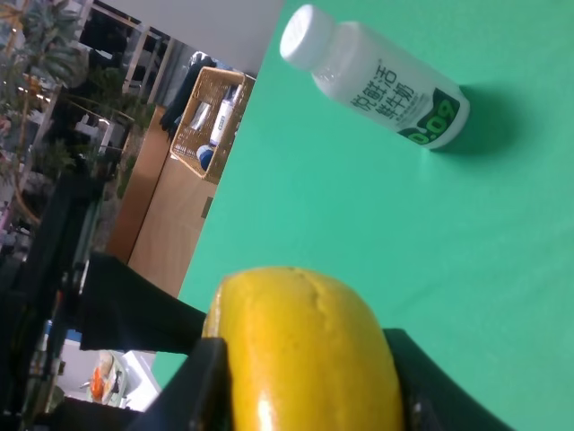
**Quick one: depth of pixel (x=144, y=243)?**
~336.2 cm

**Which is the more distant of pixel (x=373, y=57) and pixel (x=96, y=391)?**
Pixel (x=96, y=391)

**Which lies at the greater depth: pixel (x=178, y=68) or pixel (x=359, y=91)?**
Pixel (x=178, y=68)

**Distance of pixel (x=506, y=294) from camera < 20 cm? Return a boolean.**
False

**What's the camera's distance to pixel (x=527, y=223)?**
~34.5 cm

